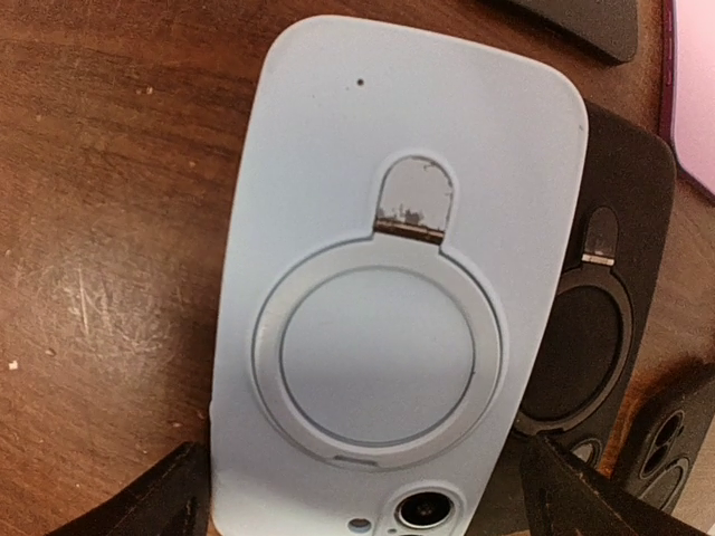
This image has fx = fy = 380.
From the lens, the spot at <412, 118> is about 2.8 in away.
The distance separating the spot at <155, 325> and the spot at <596, 241> is roughly 4.8 in.
distance from the spot at <266, 452> to the spot at <571, 463> is roughly 2.9 in
The segment joining the spot at <412, 118> and the spot at <535, 428> has a length of 3.7 in.
Measured from the camera, the spot at <535, 428> is 4.0 in away.
